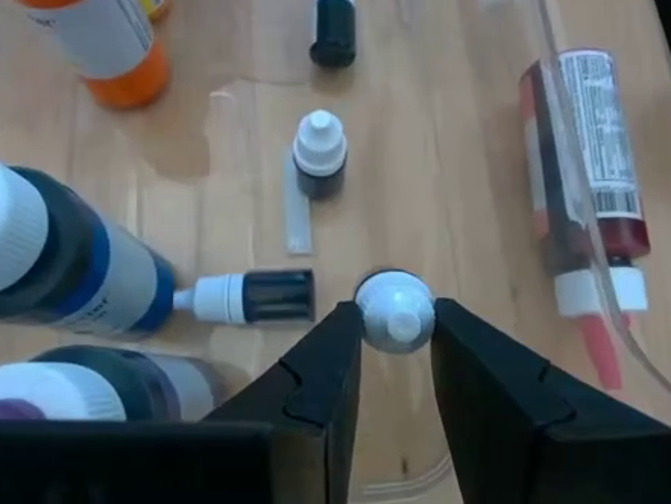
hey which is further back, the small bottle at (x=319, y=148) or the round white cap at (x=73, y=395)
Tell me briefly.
Looks like the small bottle.
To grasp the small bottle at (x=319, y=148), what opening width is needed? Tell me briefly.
Around 19 mm across.
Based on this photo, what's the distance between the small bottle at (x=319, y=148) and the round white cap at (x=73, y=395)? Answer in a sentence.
It's about 115 mm.
